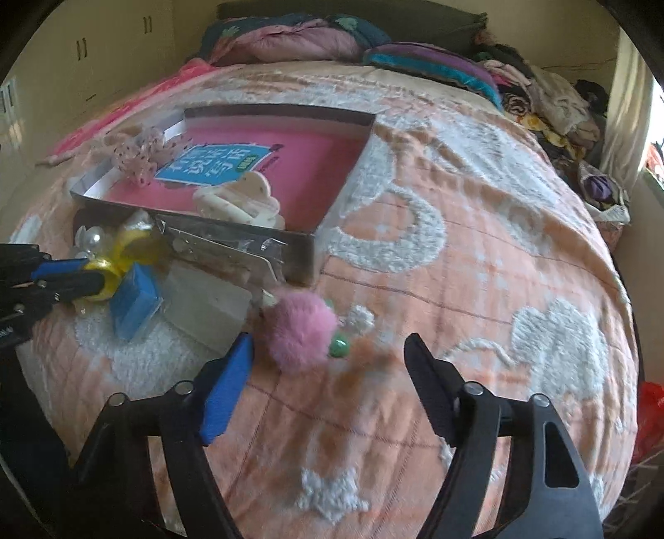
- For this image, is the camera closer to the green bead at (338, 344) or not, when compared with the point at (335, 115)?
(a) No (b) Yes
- (b)
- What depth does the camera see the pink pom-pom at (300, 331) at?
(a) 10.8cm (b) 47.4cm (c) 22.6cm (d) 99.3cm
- (a)
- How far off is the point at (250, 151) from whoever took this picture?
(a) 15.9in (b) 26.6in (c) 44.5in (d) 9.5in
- (d)
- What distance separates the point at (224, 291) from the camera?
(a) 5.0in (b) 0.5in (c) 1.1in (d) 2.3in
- (a)
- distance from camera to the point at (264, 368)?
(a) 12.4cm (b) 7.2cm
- (a)
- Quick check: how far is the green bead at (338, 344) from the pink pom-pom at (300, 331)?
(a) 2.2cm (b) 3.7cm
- (a)
